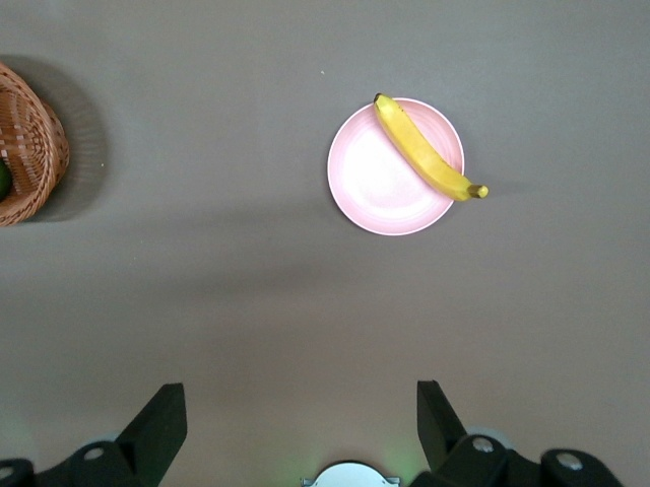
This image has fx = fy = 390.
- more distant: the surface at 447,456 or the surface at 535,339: surface at 535,339
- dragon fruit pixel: no dragon fruit in view
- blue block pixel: blue block not visible
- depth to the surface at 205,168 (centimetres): 61.3
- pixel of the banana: 427,152
